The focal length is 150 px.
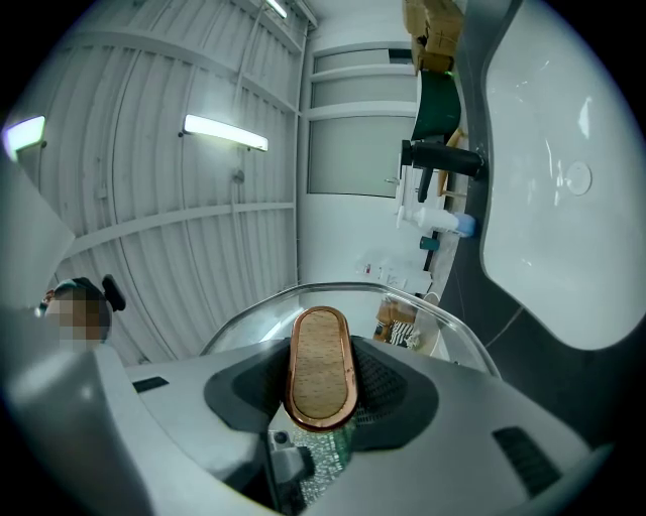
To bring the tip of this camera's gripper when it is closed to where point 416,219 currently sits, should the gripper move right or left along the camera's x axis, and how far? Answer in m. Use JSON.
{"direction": "right", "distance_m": 0.204}

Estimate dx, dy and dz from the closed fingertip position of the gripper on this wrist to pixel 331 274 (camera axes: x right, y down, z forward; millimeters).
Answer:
(166, 172, 3157)

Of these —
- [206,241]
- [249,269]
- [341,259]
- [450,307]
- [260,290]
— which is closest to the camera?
[450,307]

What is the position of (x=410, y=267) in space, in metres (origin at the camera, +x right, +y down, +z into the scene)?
(1.530, 0.057, 2.486)

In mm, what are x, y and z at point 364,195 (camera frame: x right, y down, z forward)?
(721, -1233, 2502)

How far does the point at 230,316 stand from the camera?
2084 millimetres

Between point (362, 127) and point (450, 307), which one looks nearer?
point (450, 307)

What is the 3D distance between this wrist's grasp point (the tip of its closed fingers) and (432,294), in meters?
1.375

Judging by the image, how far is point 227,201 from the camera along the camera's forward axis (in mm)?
1732

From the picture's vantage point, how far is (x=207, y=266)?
163.5cm

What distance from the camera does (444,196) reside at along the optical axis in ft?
5.324

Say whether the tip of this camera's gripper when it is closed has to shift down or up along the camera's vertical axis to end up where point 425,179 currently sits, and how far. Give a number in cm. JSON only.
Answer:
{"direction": "up", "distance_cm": 25.6}

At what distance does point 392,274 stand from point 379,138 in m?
2.382

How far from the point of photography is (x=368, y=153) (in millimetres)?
2261

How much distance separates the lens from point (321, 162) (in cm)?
262.3

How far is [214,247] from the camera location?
1.692m

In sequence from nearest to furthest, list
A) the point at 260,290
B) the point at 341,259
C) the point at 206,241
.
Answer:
the point at 206,241, the point at 260,290, the point at 341,259

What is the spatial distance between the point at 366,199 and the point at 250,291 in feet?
8.487

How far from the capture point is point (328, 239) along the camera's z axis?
3.026 metres

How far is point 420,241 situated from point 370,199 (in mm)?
1109

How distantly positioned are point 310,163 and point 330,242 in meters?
1.665

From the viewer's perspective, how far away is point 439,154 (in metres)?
0.222

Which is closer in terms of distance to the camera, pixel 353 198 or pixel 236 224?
pixel 236 224

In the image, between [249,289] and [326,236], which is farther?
[326,236]

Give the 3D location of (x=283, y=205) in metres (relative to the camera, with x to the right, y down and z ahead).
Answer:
(-0.736, -1.064, 2.562)

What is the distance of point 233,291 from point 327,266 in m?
1.882

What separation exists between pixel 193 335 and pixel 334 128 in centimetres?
404.3
